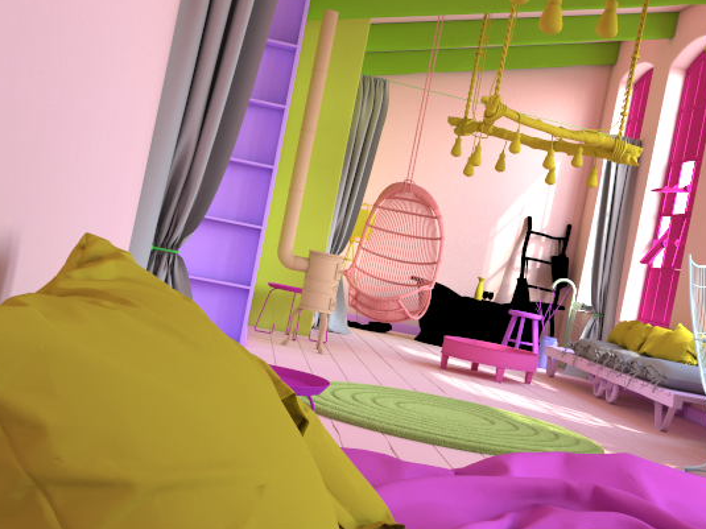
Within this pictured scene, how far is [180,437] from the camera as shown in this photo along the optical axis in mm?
1324

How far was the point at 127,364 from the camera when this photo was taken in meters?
1.31

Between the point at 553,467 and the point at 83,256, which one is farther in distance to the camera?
the point at 553,467

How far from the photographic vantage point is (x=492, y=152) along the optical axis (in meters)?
14.7

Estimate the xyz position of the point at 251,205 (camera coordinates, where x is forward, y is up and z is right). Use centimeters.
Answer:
(924, 46, -79)

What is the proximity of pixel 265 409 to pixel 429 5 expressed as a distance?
9123mm

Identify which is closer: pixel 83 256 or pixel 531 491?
pixel 83 256

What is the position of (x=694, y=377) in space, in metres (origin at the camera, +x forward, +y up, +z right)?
(8.91, -0.88, 2.65)

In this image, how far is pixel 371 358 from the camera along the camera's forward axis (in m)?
10.2

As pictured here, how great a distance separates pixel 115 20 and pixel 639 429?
6.50 meters

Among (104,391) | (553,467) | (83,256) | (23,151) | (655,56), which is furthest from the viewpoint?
(655,56)

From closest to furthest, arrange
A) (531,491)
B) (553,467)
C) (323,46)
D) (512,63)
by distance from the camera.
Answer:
(531,491) < (553,467) < (323,46) < (512,63)

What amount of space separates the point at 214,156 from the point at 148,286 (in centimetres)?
280

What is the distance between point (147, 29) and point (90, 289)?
213 centimetres

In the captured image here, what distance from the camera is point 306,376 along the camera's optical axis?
3918 mm

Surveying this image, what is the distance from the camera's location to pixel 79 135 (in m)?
2.67

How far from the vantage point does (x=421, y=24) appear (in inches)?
486

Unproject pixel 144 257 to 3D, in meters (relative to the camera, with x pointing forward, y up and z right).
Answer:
(4.31, 0.02, -0.75)

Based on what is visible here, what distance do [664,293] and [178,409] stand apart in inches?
440

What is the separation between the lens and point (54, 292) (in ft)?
5.16

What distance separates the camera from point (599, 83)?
48.5ft

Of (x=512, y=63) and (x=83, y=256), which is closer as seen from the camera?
(x=83, y=256)

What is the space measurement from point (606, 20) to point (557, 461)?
9.66ft
